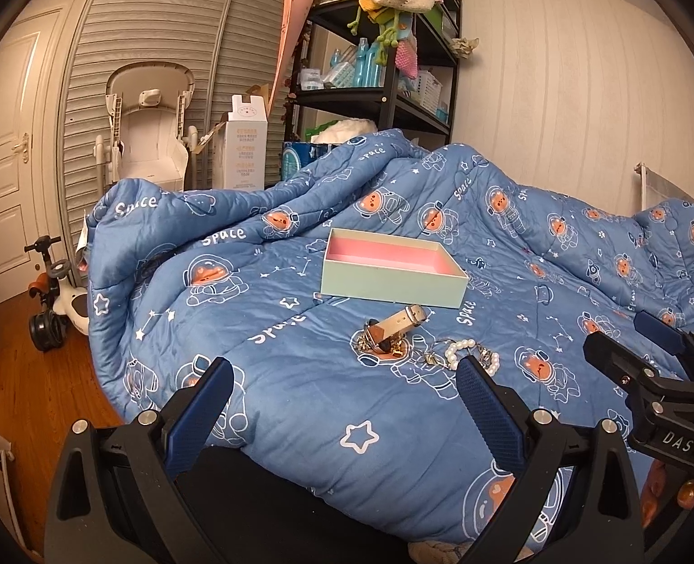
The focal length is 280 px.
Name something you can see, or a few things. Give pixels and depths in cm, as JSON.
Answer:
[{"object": "quilt", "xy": [299, 394], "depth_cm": 20.4}]

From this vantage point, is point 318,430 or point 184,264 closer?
point 318,430

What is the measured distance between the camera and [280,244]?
486 mm

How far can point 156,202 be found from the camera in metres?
0.32

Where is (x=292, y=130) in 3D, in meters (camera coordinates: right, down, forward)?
(-0.236, -0.655, 1.058)

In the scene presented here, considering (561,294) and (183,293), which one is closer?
(183,293)

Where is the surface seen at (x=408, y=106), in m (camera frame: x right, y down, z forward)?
(0.237, -0.669, 0.891)

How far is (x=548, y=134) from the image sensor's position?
1.03 metres

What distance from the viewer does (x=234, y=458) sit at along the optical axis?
182mm

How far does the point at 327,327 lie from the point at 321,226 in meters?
0.31

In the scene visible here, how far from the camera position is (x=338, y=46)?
5.190 ft

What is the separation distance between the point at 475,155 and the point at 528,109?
0.99 m

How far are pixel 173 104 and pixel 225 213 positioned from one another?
1.14 meters

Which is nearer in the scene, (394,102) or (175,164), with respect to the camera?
(394,102)

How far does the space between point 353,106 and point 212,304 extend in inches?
39.30

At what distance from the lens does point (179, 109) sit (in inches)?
38.88

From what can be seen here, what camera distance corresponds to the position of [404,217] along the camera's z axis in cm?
57.3

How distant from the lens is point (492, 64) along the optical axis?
1040mm
